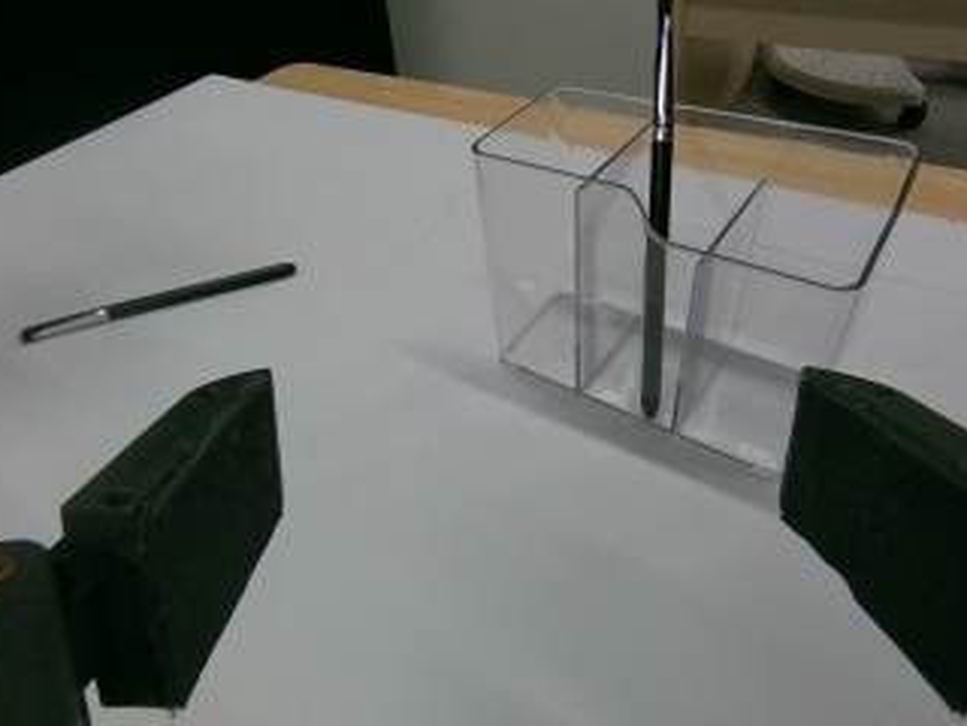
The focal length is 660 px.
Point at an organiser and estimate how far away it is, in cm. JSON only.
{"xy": [787, 198], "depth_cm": 22.6}
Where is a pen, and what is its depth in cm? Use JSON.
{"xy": [116, 310], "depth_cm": 34.7}
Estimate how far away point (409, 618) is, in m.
0.21
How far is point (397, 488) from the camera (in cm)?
24.9
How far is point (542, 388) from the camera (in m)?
0.28
